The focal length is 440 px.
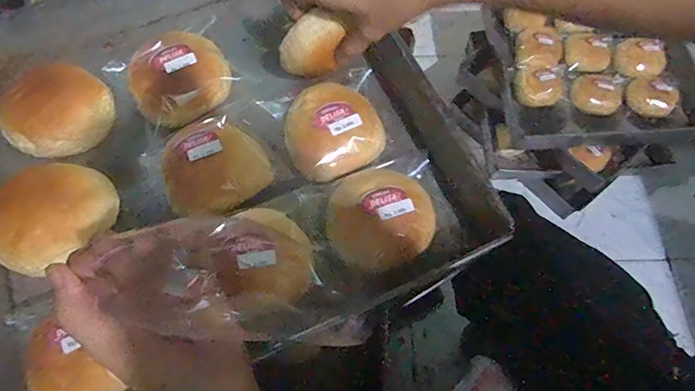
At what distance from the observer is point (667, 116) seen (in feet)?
2.92

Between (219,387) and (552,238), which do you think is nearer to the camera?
(219,387)

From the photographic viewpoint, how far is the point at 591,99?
2.955 ft

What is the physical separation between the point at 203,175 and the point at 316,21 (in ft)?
0.54

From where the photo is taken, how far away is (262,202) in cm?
37.6

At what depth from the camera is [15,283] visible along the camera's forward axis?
0.37 metres

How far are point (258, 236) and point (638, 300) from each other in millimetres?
467

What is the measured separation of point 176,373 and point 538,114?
857mm

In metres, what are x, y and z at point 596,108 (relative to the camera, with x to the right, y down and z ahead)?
(0.513, -0.179, 0.901)

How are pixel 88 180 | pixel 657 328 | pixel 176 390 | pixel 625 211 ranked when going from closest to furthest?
pixel 176 390
pixel 88 180
pixel 657 328
pixel 625 211

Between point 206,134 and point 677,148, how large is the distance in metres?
1.14

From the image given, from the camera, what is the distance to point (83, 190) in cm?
38.3

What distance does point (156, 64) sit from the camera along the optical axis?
41.2cm

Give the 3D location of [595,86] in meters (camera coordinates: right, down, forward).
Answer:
(0.516, -0.225, 0.908)

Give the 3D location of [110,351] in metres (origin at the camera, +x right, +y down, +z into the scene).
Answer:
(-0.129, 0.085, 0.238)

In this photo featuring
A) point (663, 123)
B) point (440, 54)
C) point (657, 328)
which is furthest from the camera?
point (440, 54)

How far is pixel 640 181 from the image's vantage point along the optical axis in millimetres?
1032

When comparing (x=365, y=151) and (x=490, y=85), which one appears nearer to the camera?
(x=365, y=151)

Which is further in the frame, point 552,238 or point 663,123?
point 663,123

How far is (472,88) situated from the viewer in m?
0.99

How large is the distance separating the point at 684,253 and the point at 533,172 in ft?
1.31

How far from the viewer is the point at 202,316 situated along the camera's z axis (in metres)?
0.29

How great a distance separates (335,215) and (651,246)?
3.122ft
